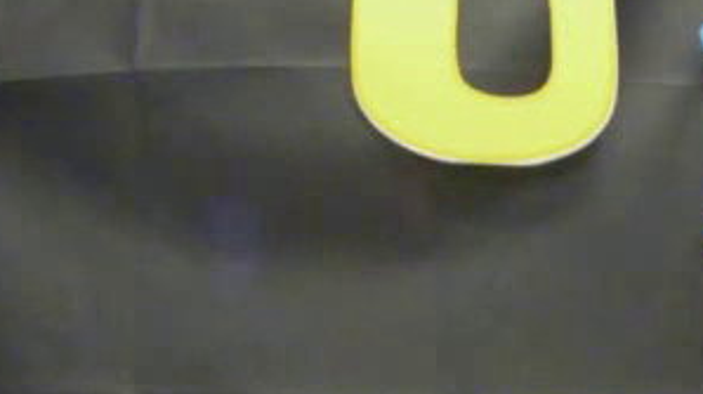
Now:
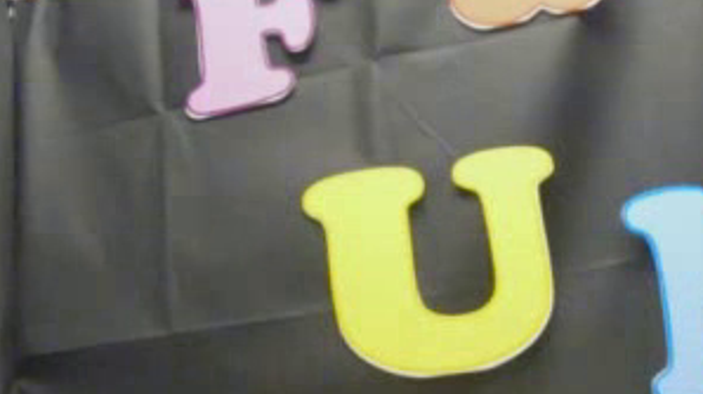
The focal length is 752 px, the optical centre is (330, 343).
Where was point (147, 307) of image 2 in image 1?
[102, 50]
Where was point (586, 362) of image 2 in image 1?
[634, 183]
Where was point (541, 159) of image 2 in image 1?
out of view
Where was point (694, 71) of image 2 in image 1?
out of view
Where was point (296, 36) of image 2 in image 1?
out of view
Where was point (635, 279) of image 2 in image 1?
out of view
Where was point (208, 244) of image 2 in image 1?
out of view
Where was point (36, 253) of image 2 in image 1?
out of view
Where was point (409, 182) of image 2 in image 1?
out of view
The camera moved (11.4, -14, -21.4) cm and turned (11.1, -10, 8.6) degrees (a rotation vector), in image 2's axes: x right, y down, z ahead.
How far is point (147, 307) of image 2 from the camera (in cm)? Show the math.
Match in image 1: (102, 50)
Lens distortion: too large to triangulate
Depth by eye: about 114.4 cm
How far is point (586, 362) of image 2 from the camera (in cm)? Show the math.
Match in image 1: (634, 183)
Lens distortion: too large to triangulate
Depth by eye: about 93.9 cm
